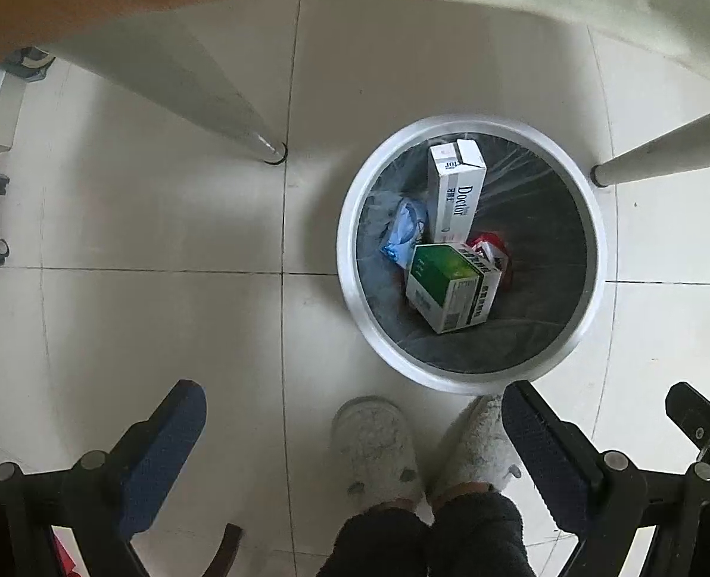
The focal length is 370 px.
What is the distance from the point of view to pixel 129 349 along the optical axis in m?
0.600

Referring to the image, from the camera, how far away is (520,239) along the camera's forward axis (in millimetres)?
429

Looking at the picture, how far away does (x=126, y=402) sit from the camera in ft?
2.007

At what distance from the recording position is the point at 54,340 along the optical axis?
1.992 feet

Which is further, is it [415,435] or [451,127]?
[415,435]

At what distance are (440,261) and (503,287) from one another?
0.110 metres

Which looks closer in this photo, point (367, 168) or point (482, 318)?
point (367, 168)

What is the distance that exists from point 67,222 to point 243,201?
0.419 m

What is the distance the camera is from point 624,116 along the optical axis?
52.4 cm

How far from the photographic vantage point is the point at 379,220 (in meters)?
0.408

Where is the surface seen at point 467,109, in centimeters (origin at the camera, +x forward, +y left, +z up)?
(54.1, -19.0, 29.9)

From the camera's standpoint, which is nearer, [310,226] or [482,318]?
[482,318]

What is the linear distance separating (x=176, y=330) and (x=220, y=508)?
1.278 ft

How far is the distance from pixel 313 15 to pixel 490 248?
0.518 meters

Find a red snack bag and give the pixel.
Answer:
(491,253)

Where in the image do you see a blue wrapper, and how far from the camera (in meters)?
(402,229), 0.445 meters

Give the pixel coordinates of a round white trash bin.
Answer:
(349, 253)

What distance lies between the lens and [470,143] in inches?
12.75

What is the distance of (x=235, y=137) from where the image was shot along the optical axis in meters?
0.406

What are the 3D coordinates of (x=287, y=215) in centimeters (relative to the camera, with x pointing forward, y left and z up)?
(56.9, 10.8, 11.5)
